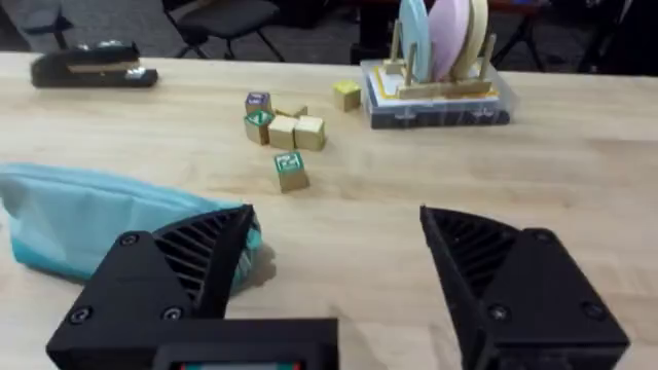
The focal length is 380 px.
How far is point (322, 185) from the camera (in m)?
0.426
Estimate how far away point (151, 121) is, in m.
0.518
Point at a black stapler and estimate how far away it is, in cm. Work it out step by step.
Pixel: (101, 65)
Edge pixels: (32, 63), (139, 64)
Apparent span = sqrt((139 - 32)**2 + (64 - 63)**2) = 107 px
True span ~ 15.9 cm
Depth = focal length * true span / apparent span = 380 * 15.9 / 107 = 56.5 cm
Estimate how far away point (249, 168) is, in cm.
44.8
